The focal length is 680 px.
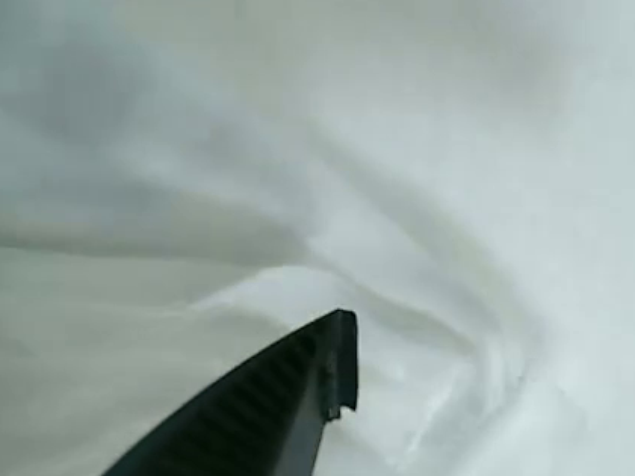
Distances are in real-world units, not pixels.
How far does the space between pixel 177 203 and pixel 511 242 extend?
0.081m

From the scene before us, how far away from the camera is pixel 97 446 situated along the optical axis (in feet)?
0.606

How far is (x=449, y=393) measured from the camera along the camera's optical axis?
177 millimetres

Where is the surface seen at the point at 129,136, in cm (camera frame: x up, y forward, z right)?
(2.3, 16.1, -4.2)

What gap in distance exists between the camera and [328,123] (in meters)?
0.158

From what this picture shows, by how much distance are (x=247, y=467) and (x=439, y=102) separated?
0.096 metres

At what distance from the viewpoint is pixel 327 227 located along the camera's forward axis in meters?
0.165

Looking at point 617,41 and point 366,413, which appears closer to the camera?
point 617,41

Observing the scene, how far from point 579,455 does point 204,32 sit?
0.476ft

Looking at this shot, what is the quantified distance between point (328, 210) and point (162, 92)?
4.6 cm

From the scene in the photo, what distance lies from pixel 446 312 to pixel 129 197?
0.081m

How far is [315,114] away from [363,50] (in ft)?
0.059

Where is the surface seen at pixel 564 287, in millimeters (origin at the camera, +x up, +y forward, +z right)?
(-13, 167, 62)

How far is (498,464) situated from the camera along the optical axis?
18.3 cm

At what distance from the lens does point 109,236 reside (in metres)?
0.169

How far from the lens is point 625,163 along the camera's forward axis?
15.7 centimetres

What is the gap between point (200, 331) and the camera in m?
0.175

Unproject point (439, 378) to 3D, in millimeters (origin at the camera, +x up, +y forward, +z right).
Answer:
(-37, 176, 32)

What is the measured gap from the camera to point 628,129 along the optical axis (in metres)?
0.155
